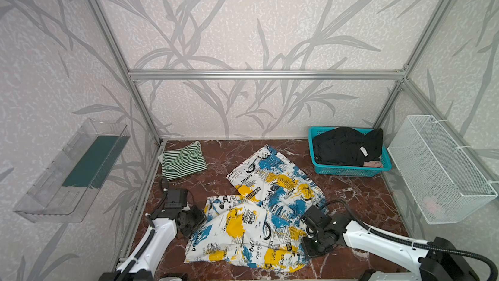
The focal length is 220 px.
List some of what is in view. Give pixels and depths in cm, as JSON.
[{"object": "teal plastic laundry basket", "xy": [368, 169], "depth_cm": 102.7}, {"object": "black garment", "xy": [335, 146], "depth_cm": 107.9}]
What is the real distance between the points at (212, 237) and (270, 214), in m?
0.254
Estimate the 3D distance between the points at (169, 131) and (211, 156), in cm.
29.6
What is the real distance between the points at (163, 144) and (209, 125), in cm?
29.0
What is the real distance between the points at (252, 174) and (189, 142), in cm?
41.3
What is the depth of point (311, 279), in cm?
79.7
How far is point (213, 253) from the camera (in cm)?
81.9
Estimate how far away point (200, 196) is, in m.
1.013
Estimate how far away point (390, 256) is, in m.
0.506
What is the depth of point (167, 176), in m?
1.051
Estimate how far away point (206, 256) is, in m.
0.804
